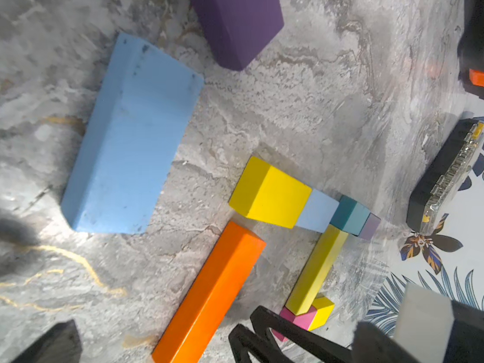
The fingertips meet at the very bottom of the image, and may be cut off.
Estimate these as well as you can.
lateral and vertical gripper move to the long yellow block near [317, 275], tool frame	right: 9.9 centimeters / down: 11.8 centimeters
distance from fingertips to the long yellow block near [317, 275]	21.3 centimeters
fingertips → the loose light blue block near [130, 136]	6.8 centimeters
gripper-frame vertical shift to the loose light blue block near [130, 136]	up: 5.6 centimeters
